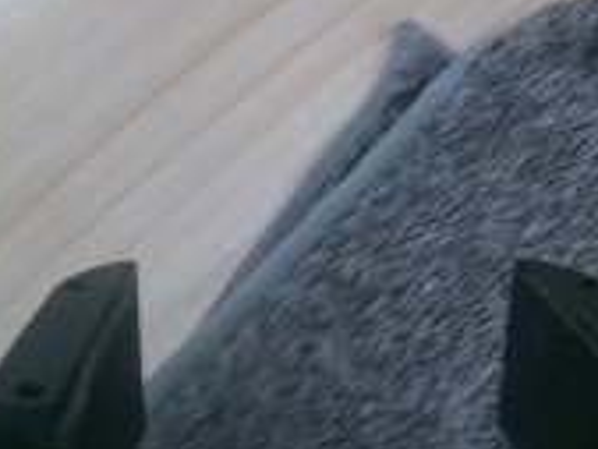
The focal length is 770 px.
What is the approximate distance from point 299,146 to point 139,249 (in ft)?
0.14

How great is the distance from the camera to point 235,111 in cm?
18.1

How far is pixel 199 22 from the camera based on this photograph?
191mm

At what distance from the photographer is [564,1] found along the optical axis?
0.20 metres

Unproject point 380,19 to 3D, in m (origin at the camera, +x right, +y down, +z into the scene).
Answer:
(0.020, -0.050, 0.194)

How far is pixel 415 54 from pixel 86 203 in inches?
3.35

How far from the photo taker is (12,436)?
0.07 m

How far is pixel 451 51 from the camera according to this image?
189 millimetres

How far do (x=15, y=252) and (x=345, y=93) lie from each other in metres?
0.08

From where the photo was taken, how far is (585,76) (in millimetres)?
162

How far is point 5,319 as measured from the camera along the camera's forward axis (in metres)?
0.16

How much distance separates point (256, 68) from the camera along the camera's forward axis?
0.609ft

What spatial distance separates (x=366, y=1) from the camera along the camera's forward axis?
0.20 metres

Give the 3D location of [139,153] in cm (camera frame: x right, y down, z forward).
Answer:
(-3.6, -1.6, 17.5)

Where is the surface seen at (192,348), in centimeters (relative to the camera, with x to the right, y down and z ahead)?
(-2.1, 2.5, 15.1)

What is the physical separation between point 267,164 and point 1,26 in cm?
7.6
